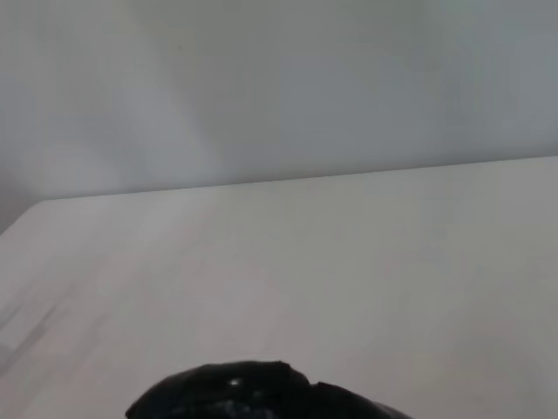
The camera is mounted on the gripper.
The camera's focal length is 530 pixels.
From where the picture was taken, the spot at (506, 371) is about 11.7 in away.
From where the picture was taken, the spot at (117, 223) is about 26.1 in away.
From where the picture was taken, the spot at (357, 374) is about 13.3 in away.
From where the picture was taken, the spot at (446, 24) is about 15.2 in away.
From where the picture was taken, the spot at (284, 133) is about 20.8 in away.
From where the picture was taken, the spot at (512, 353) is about 12.0 in away.
